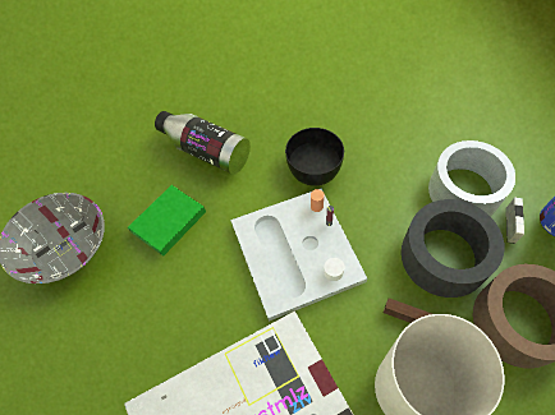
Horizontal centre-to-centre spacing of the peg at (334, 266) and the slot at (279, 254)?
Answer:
2.8 inches
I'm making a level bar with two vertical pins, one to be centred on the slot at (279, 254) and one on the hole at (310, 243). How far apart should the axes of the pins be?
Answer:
1.6 inches
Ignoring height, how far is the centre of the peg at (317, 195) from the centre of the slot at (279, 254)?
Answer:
3.3 inches
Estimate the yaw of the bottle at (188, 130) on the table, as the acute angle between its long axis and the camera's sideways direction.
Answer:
31 deg
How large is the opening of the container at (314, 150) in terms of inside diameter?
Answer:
3.0 inches
